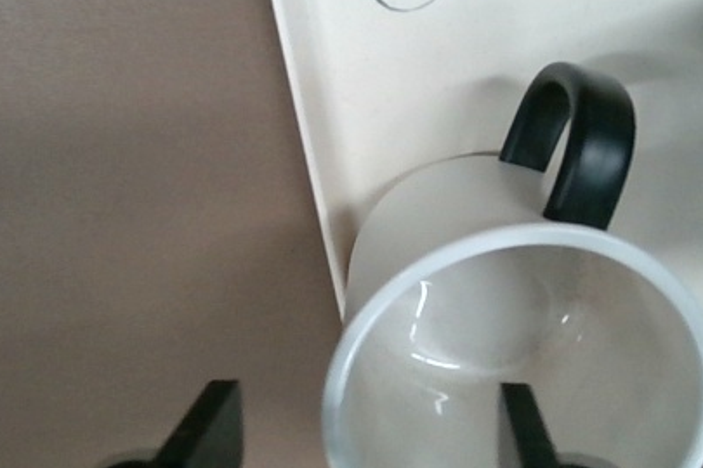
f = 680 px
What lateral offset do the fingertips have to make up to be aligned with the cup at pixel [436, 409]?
1.9cm right.
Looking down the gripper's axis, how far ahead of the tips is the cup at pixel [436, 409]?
6.0cm.
